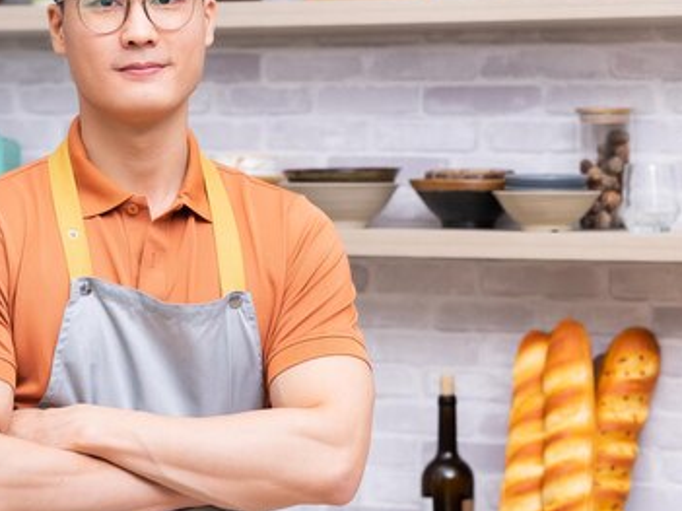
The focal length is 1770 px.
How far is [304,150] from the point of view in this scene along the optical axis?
3.70m

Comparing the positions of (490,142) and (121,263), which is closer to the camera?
(121,263)

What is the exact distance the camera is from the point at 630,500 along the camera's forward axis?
347cm

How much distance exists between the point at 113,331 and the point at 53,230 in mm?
149

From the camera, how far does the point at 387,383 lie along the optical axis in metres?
3.66

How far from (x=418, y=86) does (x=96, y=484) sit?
1711 millimetres

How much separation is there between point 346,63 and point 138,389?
1588 millimetres

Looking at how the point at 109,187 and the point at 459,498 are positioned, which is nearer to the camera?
the point at 109,187

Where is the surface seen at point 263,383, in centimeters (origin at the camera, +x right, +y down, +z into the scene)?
(-10, 16, 226)

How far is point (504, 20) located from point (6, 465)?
156 cm

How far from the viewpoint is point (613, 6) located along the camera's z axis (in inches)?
126

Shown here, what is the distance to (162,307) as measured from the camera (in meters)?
2.16

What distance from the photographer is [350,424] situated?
220 cm

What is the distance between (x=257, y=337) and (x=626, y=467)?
1.36 metres

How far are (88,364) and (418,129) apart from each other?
5.14 feet

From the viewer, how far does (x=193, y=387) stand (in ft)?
7.28

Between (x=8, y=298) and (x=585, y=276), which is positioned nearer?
(x=8, y=298)

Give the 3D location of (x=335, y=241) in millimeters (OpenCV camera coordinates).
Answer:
(-7, -18, 2290)

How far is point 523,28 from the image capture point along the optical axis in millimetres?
3488

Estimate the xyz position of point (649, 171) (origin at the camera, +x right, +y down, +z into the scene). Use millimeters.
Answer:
(576, -156, 3280)

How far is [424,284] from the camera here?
3.63m
